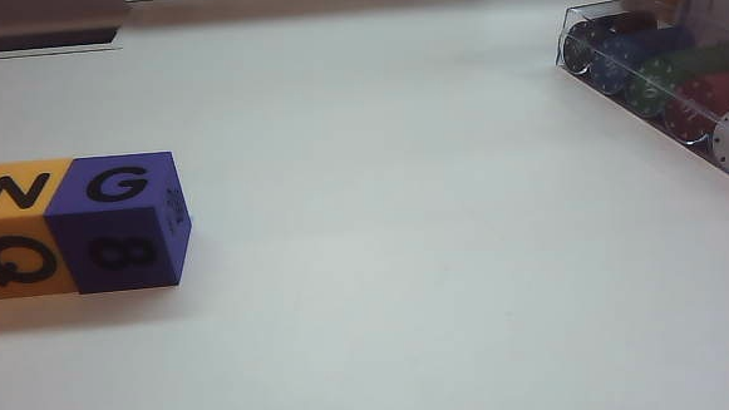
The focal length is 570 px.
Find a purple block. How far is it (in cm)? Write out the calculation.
Pixel: (116, 215)
Edges: (50, 229), (187, 216)
Size in pixels = sqrt((187 - 50)**2 + (229 - 216)**2) = 138 px
Real size ~ 7.0 cm
Depth = focal length * real size / size in pixels = 570 * 7.0 / 138 = 28.9 cm
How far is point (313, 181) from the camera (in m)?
0.367
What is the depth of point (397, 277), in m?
0.295
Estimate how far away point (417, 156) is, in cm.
38.7
